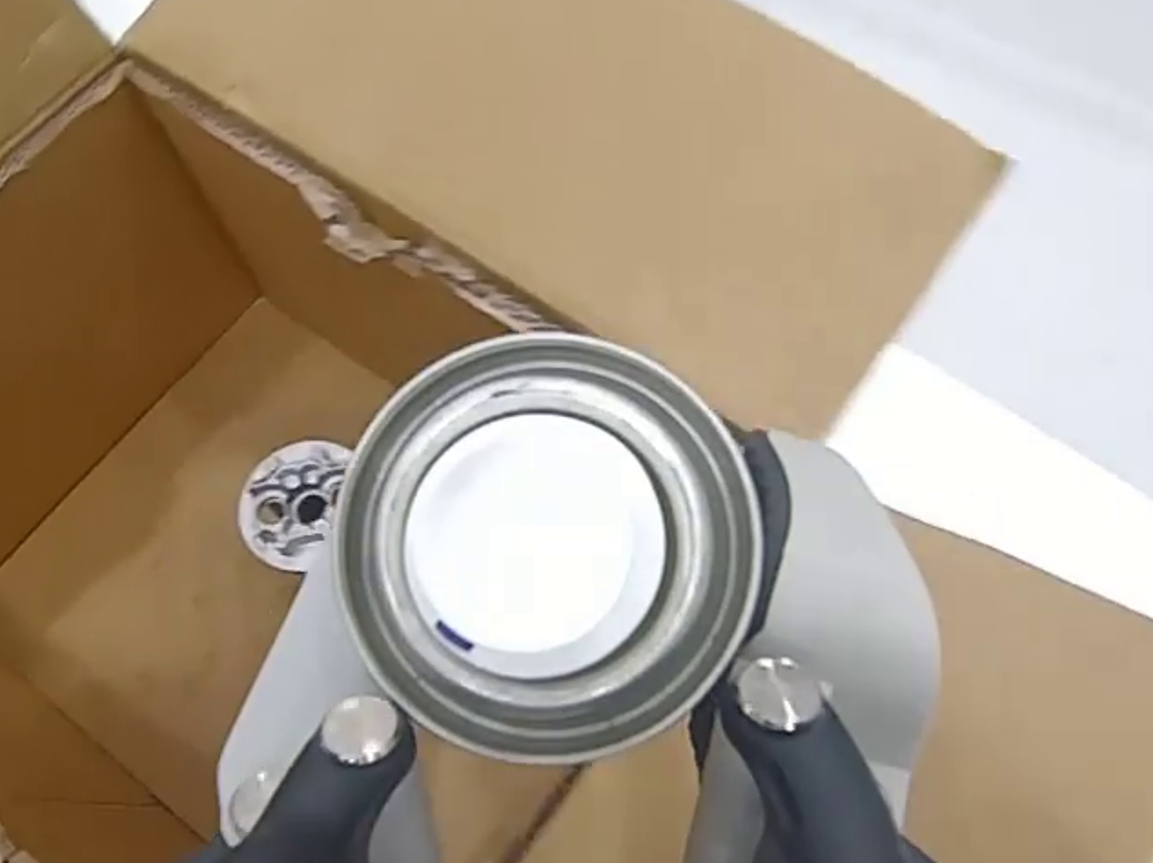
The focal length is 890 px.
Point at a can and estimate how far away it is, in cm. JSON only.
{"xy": [543, 550], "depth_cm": 9.6}
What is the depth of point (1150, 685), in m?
0.21
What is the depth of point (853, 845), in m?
0.08
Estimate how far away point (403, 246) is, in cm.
31.2
